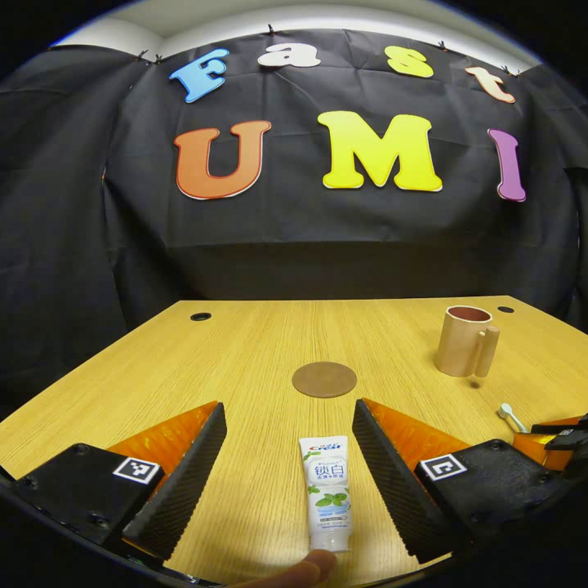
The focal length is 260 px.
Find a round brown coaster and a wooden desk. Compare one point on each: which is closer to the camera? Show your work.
Round brown coaster: at (324, 380), depth ≈ 33.7 cm
Wooden desk: at (229, 343), depth ≈ 45.3 cm
Depths: 33.7 < 45.3
Closer: round brown coaster
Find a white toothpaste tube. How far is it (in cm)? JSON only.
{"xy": [326, 490], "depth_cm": 15.8}
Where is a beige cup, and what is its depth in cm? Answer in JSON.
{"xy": [466, 340], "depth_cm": 28.5}
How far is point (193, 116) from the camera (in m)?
0.571
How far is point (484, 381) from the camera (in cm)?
28.1
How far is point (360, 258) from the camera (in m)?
0.676
